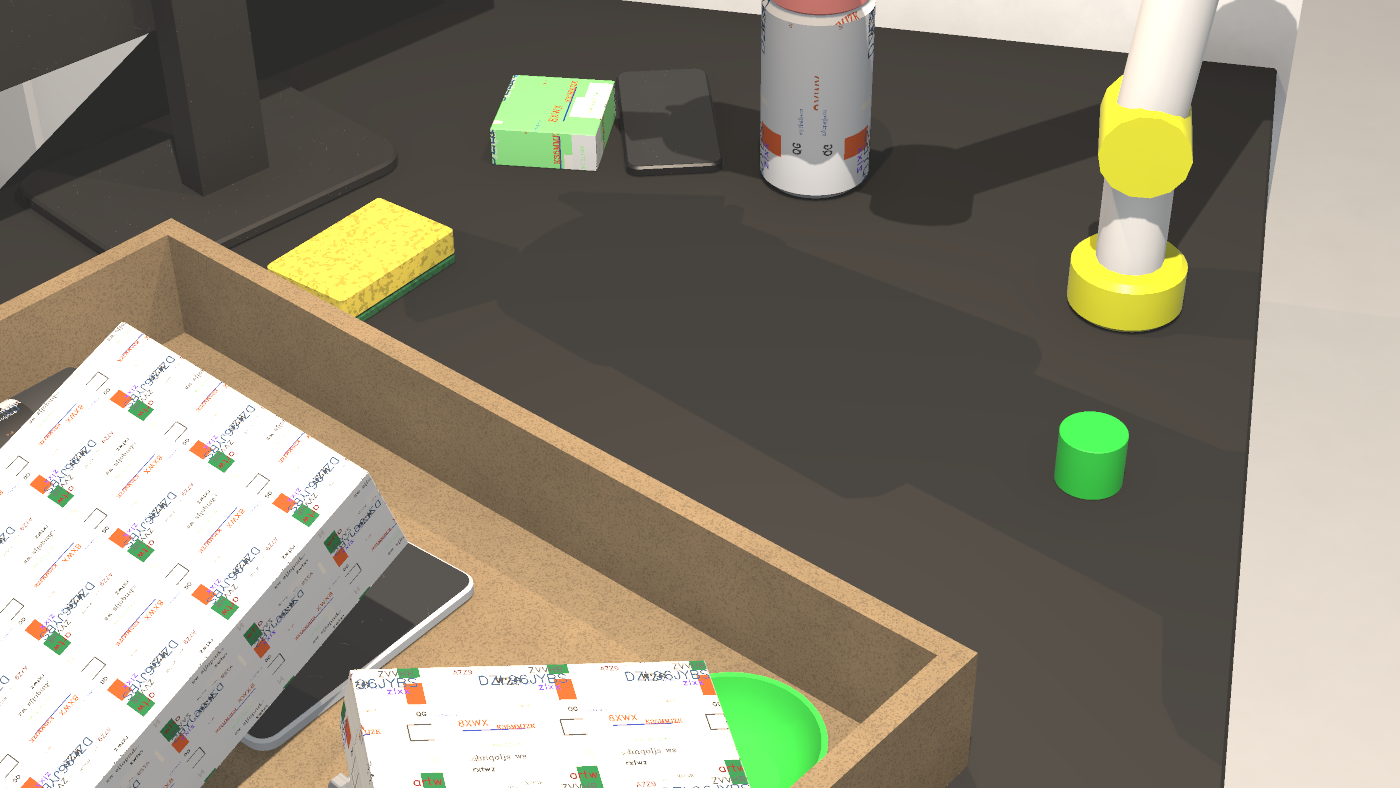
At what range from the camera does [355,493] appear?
103.4 centimetres

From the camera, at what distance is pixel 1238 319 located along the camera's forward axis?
54.87 inches

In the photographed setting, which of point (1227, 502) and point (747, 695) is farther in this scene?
point (1227, 502)

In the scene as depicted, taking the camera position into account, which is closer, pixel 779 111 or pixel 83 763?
pixel 83 763

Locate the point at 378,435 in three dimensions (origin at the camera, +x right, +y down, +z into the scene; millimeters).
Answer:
(-187, 24, 1287)

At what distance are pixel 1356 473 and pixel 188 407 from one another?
1538 mm

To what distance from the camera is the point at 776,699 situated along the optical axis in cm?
108.6

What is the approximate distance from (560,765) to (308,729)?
19.1 centimetres

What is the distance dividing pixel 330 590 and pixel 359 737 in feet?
0.362

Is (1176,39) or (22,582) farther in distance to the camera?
(1176,39)

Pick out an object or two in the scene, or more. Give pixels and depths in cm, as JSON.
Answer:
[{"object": "monitor", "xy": [214, 125], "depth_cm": 148.4}, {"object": "box", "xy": [553, 123], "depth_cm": 154.1}]

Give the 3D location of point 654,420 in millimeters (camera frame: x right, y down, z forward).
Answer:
(-27, 16, 1313)

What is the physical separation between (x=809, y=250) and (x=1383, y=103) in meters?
1.709

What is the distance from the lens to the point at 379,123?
1.603m

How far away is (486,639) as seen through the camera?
1.157 metres

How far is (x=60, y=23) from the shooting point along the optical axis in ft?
4.577

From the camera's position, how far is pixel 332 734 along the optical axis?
1.102 metres

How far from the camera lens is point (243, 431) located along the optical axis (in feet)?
3.479
